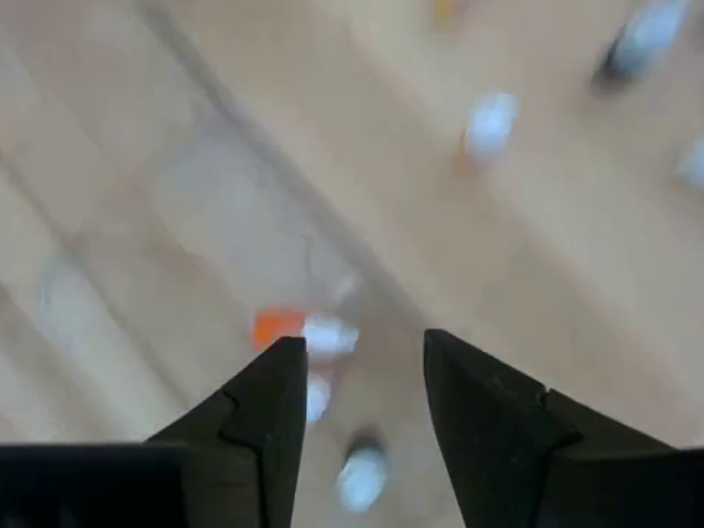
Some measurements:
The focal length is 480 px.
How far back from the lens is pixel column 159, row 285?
25 centimeters
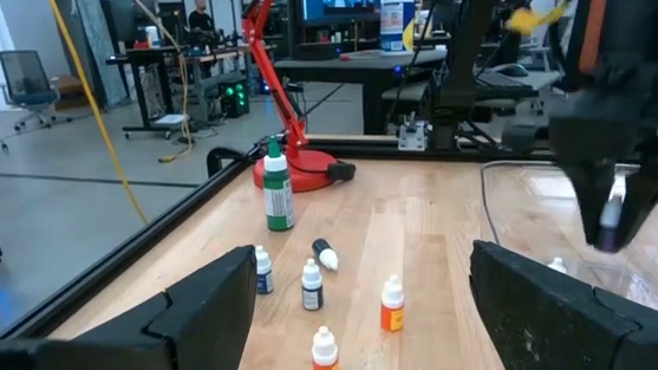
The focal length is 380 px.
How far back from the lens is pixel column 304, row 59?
124 centimeters
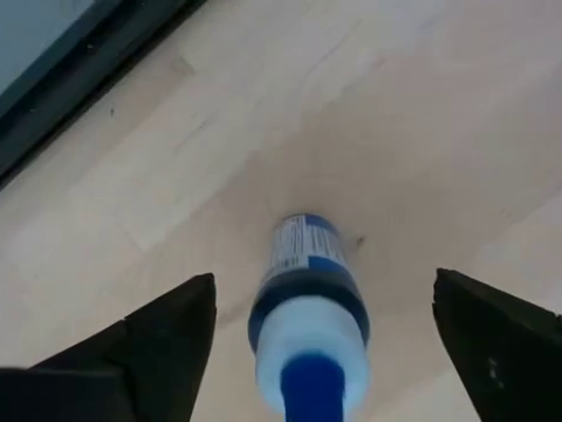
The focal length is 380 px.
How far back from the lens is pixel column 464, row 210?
17 centimeters
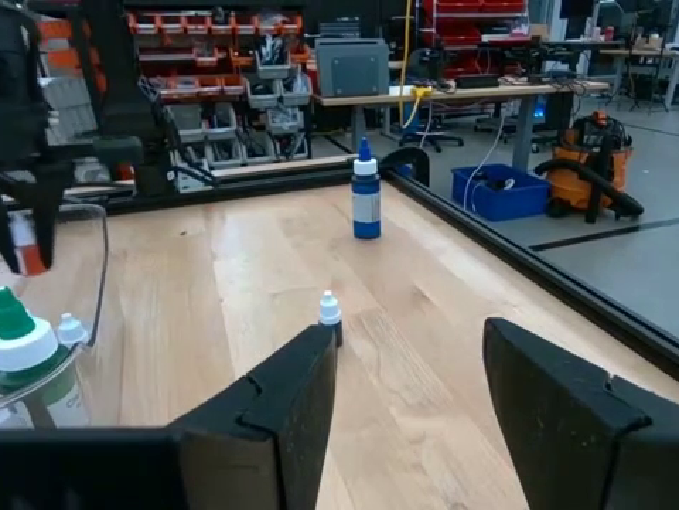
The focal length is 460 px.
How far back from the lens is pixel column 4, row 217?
34 centimeters
